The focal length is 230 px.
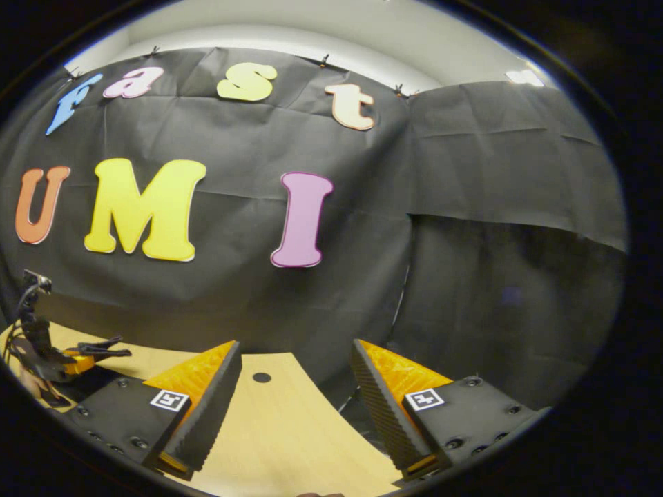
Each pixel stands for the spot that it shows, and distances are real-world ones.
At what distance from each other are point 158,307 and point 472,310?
3.136 ft

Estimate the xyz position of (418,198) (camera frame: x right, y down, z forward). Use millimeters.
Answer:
(324, -205, 760)

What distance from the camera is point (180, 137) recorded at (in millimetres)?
428

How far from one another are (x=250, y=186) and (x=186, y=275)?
324 mm

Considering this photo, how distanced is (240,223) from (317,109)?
50.7cm

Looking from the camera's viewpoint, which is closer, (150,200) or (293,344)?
(150,200)

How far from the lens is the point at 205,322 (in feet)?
1.807

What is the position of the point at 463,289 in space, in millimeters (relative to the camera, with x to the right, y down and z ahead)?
(444, 147, 639)

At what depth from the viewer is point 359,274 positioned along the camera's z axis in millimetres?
775

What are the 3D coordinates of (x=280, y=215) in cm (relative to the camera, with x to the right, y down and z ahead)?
(-13.9, -10.3, 59.3)

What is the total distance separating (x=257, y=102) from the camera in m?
0.520

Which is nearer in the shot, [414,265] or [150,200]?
[150,200]

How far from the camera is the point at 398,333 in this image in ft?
2.767

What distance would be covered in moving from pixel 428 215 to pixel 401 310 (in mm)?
429

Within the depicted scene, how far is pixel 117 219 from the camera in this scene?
1.233ft

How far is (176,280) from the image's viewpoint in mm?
487

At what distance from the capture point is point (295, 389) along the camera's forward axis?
0.512m

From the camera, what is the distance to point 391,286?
826 millimetres

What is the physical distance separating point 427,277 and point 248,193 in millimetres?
676

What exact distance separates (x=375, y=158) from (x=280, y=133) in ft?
1.093
